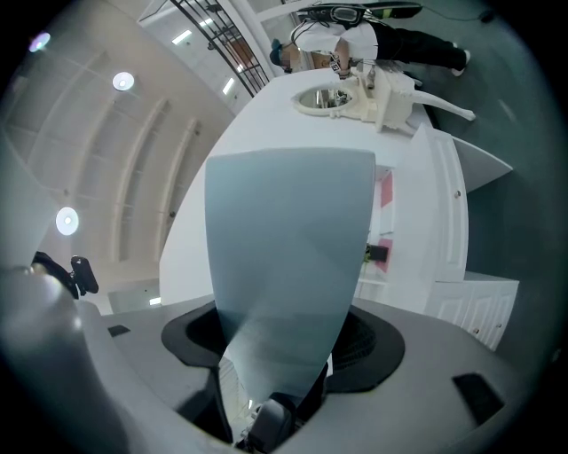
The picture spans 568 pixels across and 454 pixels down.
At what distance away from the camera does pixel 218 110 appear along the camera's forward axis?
12.279 ft

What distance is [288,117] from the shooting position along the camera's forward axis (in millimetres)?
1285

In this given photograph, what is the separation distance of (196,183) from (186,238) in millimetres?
811

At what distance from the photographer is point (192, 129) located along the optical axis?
12.727ft

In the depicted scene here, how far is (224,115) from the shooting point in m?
4.00

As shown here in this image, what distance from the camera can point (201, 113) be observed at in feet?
12.09

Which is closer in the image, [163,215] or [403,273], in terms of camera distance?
[403,273]

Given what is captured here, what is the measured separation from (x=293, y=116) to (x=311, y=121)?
0.25m

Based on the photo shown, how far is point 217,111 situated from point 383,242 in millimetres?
6188

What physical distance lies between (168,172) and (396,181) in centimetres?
585.3

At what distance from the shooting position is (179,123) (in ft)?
11.29

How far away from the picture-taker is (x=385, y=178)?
0.80m

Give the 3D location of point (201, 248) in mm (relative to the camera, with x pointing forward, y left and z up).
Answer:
(1497, 1008, -261)

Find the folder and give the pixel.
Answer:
[284, 231]

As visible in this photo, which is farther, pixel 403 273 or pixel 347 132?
pixel 347 132

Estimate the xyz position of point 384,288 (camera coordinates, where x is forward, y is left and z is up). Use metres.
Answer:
(0.653, -0.612, -0.368)

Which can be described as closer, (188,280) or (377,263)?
(377,263)

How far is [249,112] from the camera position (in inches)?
60.05
